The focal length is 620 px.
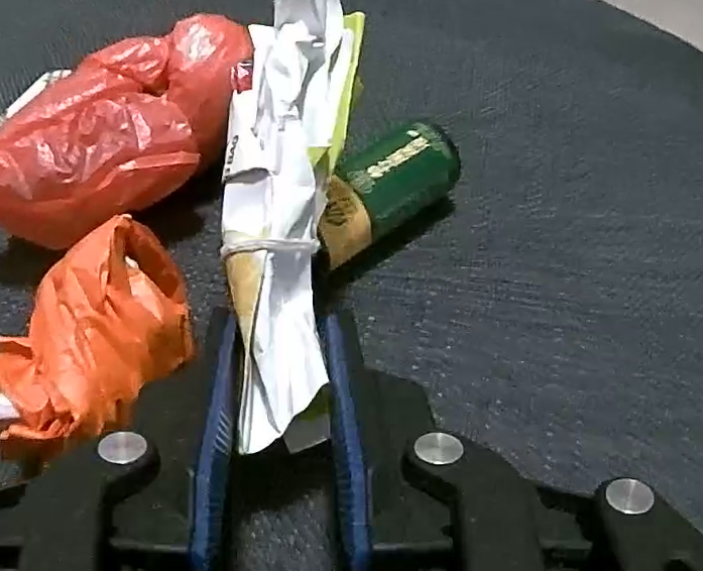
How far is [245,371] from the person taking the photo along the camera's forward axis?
104 millimetres

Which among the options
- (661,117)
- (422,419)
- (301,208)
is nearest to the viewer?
(422,419)

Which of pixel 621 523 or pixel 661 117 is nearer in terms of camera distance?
pixel 621 523

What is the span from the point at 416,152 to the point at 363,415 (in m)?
0.094

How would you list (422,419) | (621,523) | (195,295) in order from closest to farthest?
(621,523) < (422,419) < (195,295)

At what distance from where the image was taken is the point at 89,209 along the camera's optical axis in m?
0.147

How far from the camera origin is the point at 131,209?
0.510 ft

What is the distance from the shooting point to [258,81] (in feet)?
0.378

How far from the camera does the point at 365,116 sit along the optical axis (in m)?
0.199

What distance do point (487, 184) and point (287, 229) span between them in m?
0.093

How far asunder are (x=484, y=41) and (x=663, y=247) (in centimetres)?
11.0

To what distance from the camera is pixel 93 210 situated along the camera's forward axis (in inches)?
5.81

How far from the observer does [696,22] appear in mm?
1324

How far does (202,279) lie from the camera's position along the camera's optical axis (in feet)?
0.522

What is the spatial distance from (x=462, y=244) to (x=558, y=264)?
2.8 centimetres

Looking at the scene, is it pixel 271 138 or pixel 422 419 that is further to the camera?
pixel 271 138

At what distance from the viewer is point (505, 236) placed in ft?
0.563

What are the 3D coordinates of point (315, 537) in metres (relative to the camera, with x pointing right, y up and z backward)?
(-0.006, -0.053, -0.124)

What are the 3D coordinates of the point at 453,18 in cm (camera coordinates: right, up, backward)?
(4.4, 10.7, -23.7)

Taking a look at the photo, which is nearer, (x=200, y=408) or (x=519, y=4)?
(x=200, y=408)

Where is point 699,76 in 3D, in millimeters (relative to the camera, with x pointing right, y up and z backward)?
(151, 81, -225)

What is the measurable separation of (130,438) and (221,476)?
0.51 inches

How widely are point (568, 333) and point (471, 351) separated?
27 millimetres
